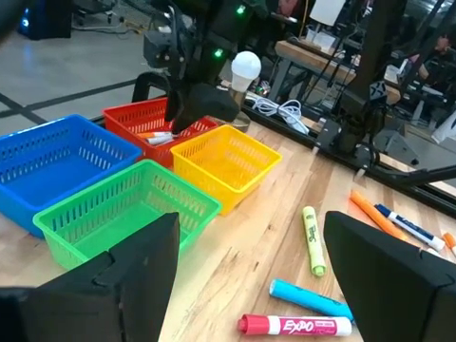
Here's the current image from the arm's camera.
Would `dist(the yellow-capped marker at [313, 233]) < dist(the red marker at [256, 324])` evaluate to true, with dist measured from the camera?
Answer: No
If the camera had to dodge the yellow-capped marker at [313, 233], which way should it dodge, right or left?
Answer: Left
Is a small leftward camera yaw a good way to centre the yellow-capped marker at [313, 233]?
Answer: No
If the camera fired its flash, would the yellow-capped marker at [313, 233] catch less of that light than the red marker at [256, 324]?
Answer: Yes
